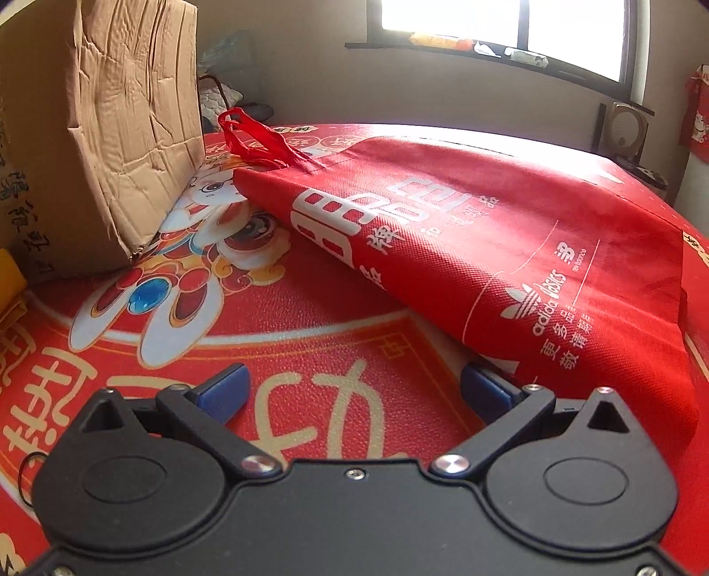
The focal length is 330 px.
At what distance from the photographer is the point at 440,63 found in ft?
3.430

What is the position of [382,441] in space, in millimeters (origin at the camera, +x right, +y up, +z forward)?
(12, -62, 128)

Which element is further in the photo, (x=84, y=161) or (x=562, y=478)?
(x=84, y=161)

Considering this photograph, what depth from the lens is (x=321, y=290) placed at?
0.204m

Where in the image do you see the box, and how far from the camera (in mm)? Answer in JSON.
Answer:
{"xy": [129, 119], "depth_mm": 211}

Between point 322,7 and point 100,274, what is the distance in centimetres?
126.1

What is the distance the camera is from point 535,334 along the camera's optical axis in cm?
12.4

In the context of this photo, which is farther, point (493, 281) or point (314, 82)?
point (314, 82)

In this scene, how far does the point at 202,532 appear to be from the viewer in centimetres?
4.1

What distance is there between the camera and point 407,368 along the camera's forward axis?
157mm

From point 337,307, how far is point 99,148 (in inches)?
8.45

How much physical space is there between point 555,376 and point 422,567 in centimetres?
11.1

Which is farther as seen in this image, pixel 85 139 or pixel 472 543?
pixel 85 139

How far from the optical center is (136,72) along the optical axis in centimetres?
20.1

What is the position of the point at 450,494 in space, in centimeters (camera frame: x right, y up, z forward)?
(1.8, -3.8, 5.2)

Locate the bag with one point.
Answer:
(465, 247)

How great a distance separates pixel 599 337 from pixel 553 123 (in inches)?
58.58

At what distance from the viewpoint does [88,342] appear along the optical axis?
165 mm

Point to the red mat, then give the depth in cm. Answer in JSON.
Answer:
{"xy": [275, 319], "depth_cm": 18.5}

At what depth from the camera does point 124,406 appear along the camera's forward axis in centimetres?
7.2
